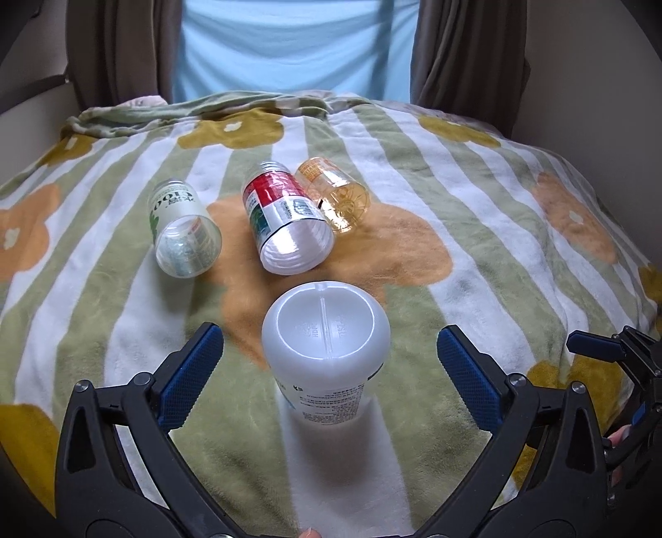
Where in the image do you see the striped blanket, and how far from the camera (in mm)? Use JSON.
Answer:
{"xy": [455, 248], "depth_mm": 256}

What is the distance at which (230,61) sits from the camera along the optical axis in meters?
0.80

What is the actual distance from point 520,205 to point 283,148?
0.44m

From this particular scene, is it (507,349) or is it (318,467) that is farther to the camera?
(507,349)

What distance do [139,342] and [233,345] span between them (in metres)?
0.08

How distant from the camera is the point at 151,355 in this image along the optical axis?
5.64 inches

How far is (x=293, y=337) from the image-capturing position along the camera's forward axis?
0.335 feet

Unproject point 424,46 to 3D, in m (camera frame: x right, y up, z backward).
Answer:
(0.398, 0.874, -0.756)

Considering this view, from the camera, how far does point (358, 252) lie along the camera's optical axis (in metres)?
0.24

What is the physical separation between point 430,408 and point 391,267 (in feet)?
0.43

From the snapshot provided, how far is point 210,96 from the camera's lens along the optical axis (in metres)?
0.58

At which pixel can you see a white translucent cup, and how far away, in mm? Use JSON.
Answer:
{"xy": [327, 352], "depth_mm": 96}

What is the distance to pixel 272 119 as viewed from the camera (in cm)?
51.6

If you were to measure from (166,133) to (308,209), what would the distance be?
20.75 inches

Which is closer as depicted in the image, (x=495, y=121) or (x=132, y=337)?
(x=132, y=337)

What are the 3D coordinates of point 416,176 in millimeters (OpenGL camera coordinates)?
(145, 130, -398)

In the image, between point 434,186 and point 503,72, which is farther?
point 503,72

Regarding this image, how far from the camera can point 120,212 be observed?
271 mm

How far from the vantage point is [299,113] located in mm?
554
